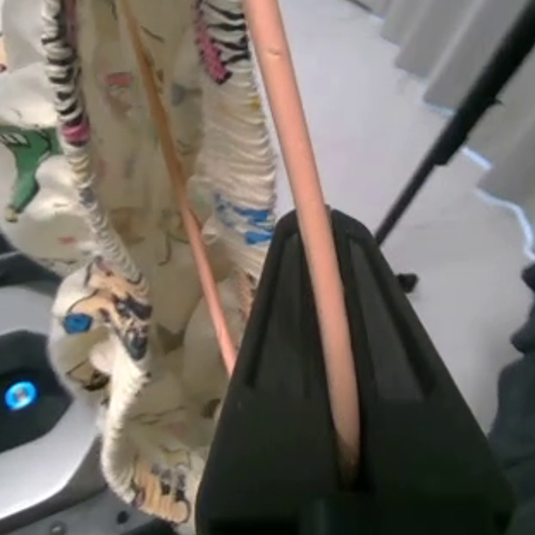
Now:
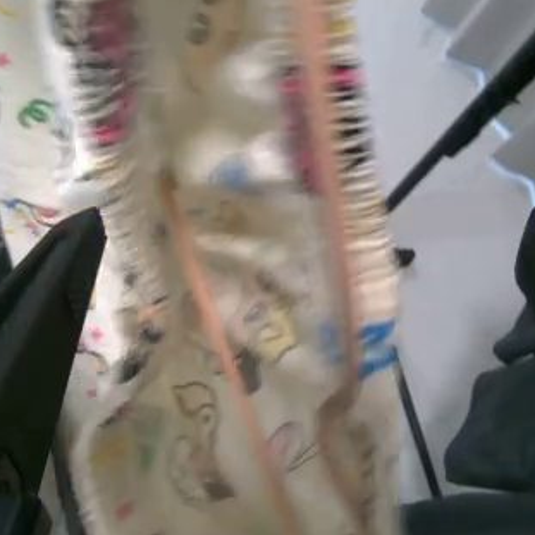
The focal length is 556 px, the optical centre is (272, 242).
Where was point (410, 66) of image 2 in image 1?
[389, 111]
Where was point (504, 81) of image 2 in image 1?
[486, 82]
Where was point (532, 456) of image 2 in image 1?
out of view
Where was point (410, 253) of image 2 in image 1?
[412, 278]
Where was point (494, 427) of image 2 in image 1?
[524, 409]
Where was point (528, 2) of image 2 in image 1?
[491, 44]
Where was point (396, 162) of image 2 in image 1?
[388, 197]
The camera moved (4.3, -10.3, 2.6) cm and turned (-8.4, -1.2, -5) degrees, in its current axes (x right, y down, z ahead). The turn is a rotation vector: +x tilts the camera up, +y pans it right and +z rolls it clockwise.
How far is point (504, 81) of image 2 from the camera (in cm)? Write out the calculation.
Same point in image 1: (486, 82)
Lens distortion: small
Without the rotation = (486, 82) rotated by (8.4, 1.2, 5) degrees = (529, 9)
Shift in y = 9 - 81 = -72 px
Pixels from centre = 9 - 242 = -233 px
Depth = (focal length * move down - pixels from centre * move ahead) / shift = (556 * (-10.3) - (-233) * 2.6) / (-72) = (-5726.8 - (-605.8)) / (-72) = -5121 / (-72) = 71.1 cm
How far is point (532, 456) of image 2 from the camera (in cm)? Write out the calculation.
Same point in image 1: out of view, so can't triangulate
Depth by eye ≈ 61.5 cm
